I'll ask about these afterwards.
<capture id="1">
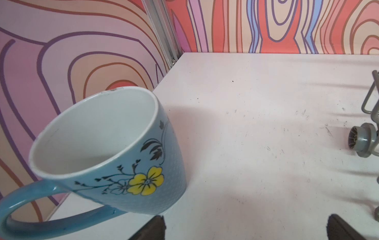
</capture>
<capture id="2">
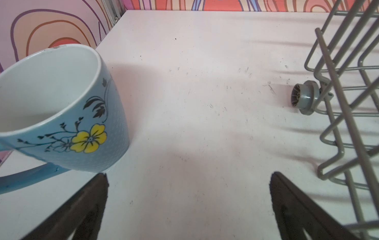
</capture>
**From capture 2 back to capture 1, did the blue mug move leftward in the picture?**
no

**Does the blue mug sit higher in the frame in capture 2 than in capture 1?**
yes

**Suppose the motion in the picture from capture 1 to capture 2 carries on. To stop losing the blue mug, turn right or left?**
left

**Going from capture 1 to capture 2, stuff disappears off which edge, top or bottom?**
top

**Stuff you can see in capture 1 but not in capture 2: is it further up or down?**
up

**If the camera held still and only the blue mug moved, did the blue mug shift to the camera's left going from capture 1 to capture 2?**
yes

